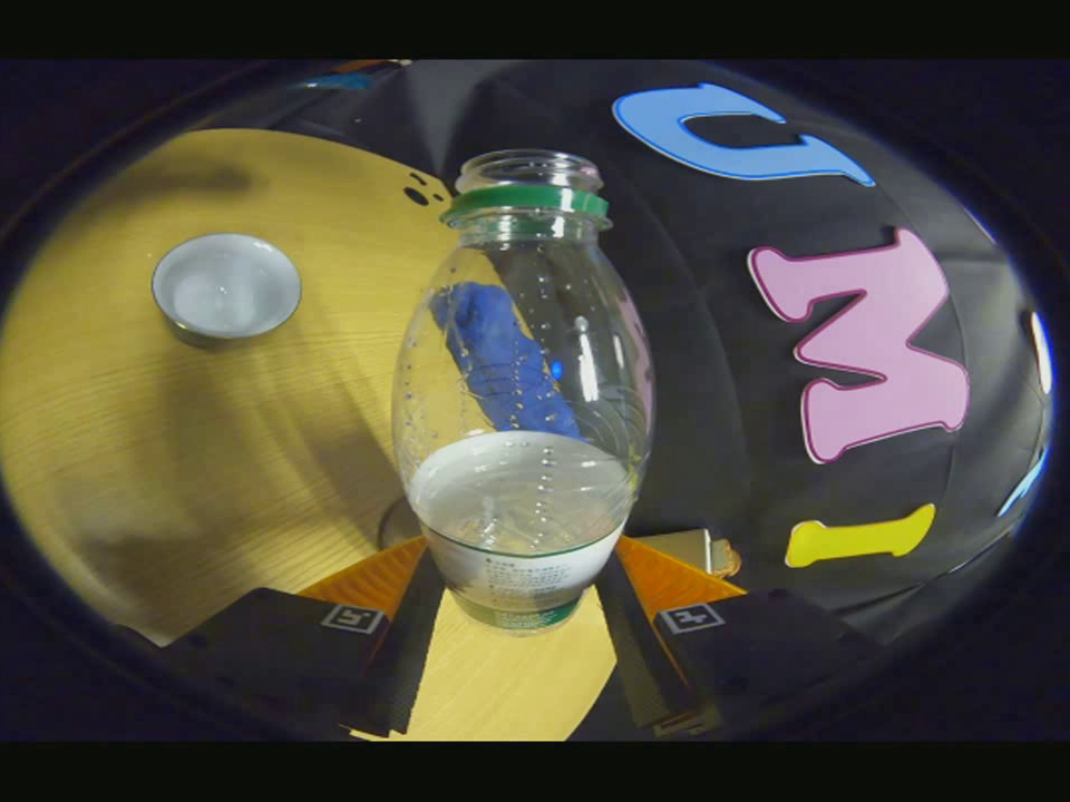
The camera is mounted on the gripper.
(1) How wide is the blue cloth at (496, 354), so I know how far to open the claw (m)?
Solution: 0.018 meters
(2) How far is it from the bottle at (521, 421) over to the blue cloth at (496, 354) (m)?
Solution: 0.017 meters
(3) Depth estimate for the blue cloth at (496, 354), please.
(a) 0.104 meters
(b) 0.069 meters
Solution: b
